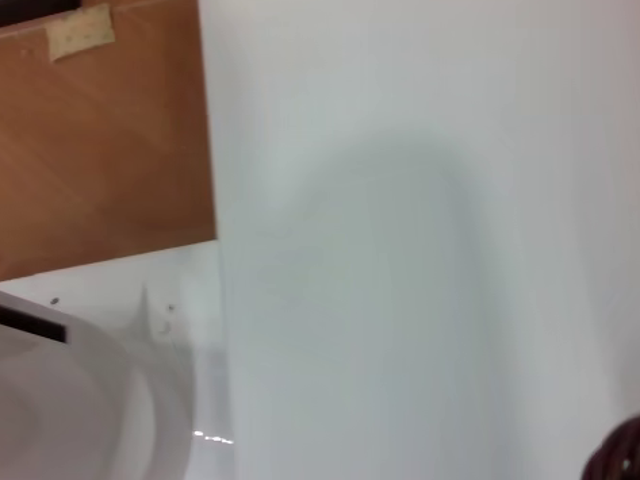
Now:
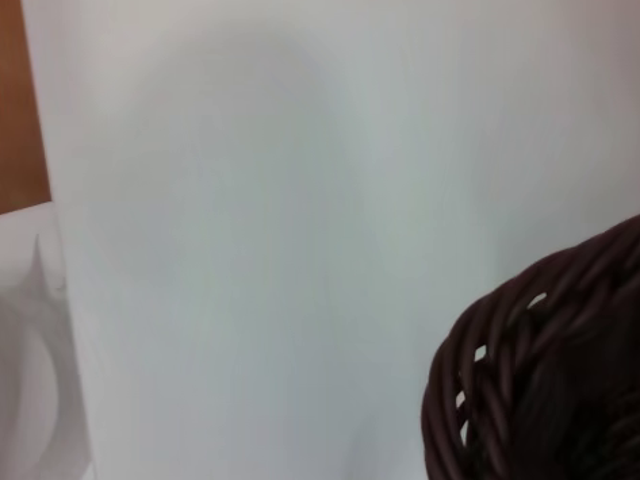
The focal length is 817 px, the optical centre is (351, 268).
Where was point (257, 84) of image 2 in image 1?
[407, 189]
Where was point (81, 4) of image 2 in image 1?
[257, 108]
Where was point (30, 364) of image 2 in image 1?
[132, 403]
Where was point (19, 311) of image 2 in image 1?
[126, 352]
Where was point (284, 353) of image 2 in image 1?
[416, 434]
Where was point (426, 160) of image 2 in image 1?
[558, 269]
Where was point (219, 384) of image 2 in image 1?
[355, 456]
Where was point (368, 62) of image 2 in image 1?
[509, 177]
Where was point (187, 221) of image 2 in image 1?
[335, 305]
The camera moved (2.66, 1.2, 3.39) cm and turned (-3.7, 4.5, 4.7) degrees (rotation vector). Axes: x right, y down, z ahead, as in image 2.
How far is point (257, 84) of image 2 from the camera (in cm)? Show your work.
Match in image 1: (407, 189)
Lens distortion: small
Without the rotation = (407, 189) rotated by (3.7, -4.5, -4.7) degrees = (334, 134)
Parallax in x = 334 - 257 = 77 px
Pixels from centre = 334 - 351 = -17 px
Depth = (focal length * move right - pixels from centre * move ahead) / parallax = (817 * 2.66 - (-17) * 3.39) / 77 = (2173.22 - (-57.63)) / 77 = 2230.85 / 77 = 29.0 cm
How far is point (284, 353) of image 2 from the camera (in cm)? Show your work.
Match in image 1: (416, 434)
Lens distortion: small
Without the rotation = (416, 434) rotated by (3.7, -4.5, -4.7) degrees = (362, 376)
Parallax in x = 362 - 284 = 78 px
Pixels from centre = 362 - 351 = 11 px
Depth = (focal length * move right - pixels from centre * move ahead) / parallax = (817 * 2.66 - 11 * 3.39) / 78 = (2173.22 - 37.29) / 78 = 2135.93 / 78 = 27.4 cm
